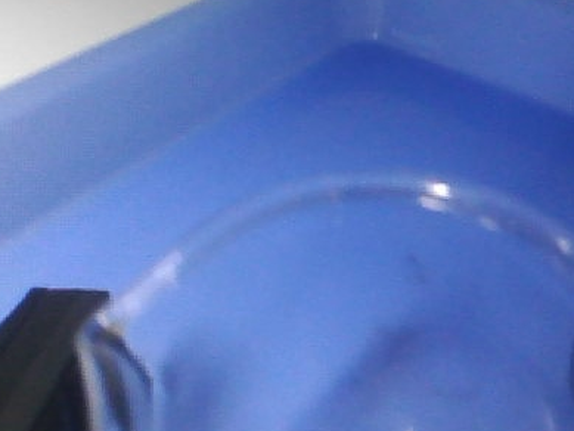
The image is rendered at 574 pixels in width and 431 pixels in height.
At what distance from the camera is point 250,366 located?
0.565 ft

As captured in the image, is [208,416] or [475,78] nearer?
[208,416]

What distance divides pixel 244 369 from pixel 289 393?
13mm

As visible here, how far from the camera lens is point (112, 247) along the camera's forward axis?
0.636 ft

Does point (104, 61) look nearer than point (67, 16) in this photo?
Yes

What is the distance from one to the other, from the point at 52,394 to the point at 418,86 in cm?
18.2

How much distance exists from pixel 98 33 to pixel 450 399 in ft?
0.658

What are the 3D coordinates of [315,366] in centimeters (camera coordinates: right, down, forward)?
(0.7, 3.4, 16.9)

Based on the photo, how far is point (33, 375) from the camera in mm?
85

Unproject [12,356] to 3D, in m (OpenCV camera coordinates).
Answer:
(-0.031, 0.016, 0.089)

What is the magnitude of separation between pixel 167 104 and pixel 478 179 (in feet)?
0.306

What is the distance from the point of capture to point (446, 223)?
212 millimetres

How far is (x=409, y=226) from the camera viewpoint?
21.7cm

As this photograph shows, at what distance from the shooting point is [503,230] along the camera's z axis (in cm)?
20.2

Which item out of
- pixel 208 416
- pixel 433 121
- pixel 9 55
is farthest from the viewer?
pixel 9 55

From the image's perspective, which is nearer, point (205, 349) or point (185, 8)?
point (205, 349)

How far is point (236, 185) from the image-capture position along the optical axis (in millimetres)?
210

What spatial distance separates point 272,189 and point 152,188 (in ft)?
0.109

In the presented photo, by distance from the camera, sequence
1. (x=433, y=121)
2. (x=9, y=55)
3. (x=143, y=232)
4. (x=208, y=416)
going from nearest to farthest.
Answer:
(x=208, y=416)
(x=143, y=232)
(x=433, y=121)
(x=9, y=55)

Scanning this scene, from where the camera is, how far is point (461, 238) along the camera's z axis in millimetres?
202

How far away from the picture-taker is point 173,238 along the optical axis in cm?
19.6

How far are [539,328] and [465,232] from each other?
0.240 ft

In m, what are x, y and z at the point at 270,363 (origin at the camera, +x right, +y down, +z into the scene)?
(-0.003, 0.034, 0.172)
